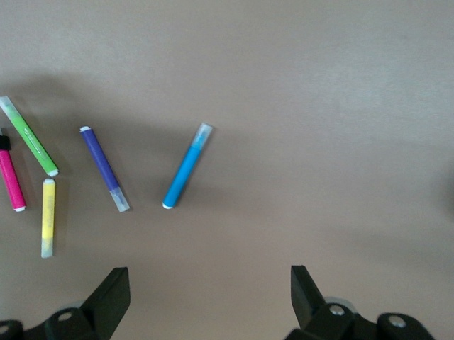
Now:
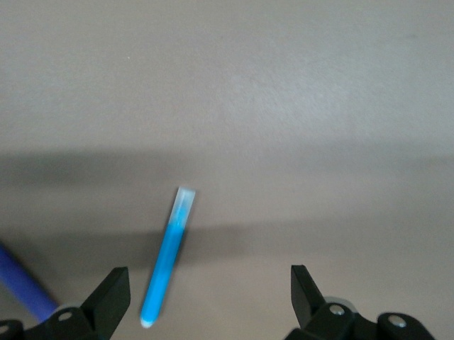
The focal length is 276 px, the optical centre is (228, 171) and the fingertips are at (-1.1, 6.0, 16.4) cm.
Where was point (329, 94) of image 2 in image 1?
[323, 75]
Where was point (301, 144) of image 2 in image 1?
[295, 109]
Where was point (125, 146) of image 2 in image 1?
[173, 88]
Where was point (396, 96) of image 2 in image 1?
[379, 85]
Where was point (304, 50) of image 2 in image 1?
[309, 38]
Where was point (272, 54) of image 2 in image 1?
[284, 39]
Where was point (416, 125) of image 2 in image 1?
[392, 111]
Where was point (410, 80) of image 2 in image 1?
[395, 73]
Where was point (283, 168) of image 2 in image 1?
[278, 124]
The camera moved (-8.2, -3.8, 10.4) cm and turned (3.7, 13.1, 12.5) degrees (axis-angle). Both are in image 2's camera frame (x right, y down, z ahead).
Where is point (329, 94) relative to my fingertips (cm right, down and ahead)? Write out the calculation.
Same point in image 1: (323, 75)
Lens distortion: small
Corrected for the turn = (323, 75) rotated by (-3.7, -13.1, -12.5) degrees = (236, 88)
Disparity in x = 236 - 329 = -93 px
Pixels from centre = 236 - 228 = 8 px
Depth = (focal length * move right - pixels from centre * move ahead) / disparity = (276 * (-8.2) - 8 * 10.4) / (-93) = (-2263.2 - 83.2) / (-93) = -2346.4 / (-93) = 25.2 cm
Right of the camera = (x - centre x) * depth / focal length = (329 - 228) * 25.2 / 276 = 9.2 cm
Down from the camera = (y - centre y) * depth / focal length = (94 - 171) * 25.2 / 276 = -7.0 cm
Offset = (right, down, depth) - fingertips = (9.2, -7.0, 25.2) - (-1.1, 6.0, 16.4) = (10.3, -13.0, 8.8) cm
If I closed now, would that point be between the fingertips? no
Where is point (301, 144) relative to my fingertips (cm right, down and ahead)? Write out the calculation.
Same point in image 1: (295, 109)
Lens distortion: small
Corrected for the turn = (295, 109) rotated by (-3.7, -13.1, -12.5) degrees = (218, 123)
Disparity in x = 218 - 301 = -83 px
Pixels from centre = 218 - 228 = -10 px
Depth = (focal length * move right - pixels from centre * move ahead) / disparity = (276 * (-8.2) - (-10) * 10.4) / (-83) = (-2263.2 - (-104)) / (-83) = -2159.2 / (-83) = 26.0 cm
Right of the camera = (x - centre x) * depth / focal length = (301 - 228) * 26.0 / 276 = 6.9 cm
Down from the camera = (y - centre y) * depth / focal length = (144 - 171) * 26.0 / 276 = -2.5 cm
Offset = (right, down, depth) - fingertips = (6.9, -2.5, 26.0) - (-1.1, 6.0, 16.4) = (8.0, -8.5, 9.6) cm
If I closed now, would that point be between the fingertips? no
